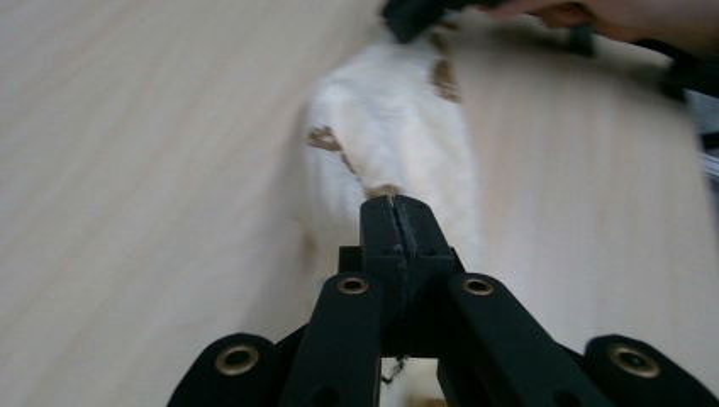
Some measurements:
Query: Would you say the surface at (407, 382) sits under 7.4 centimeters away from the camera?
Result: no
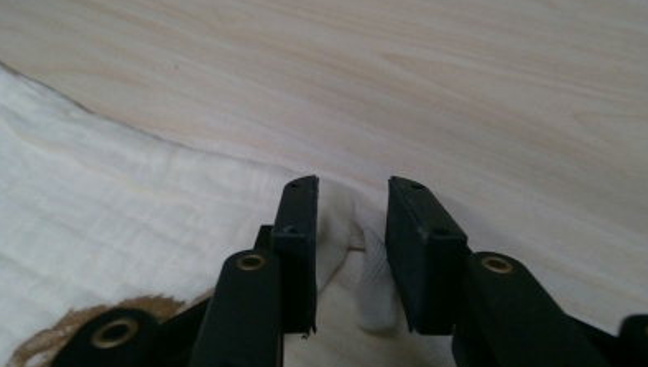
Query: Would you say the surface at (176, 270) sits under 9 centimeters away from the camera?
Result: no
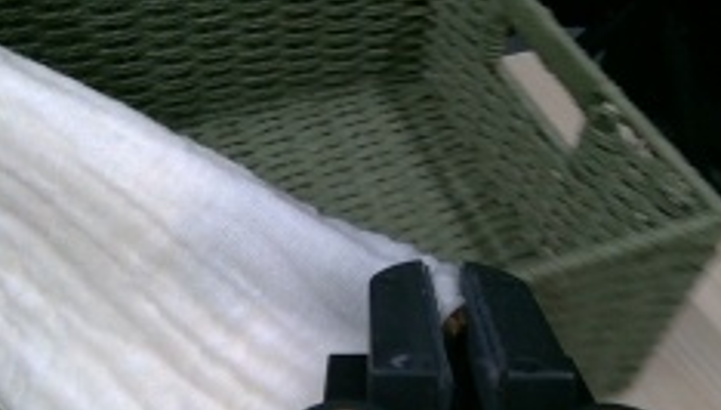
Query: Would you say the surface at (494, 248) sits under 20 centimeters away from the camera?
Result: no
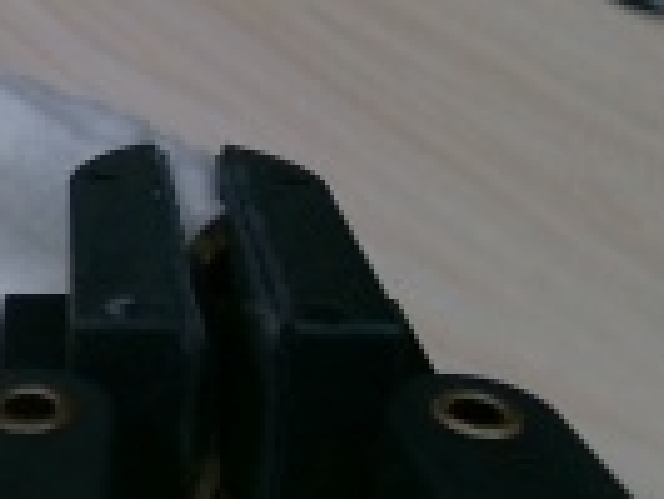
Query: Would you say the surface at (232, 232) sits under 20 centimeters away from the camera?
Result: yes
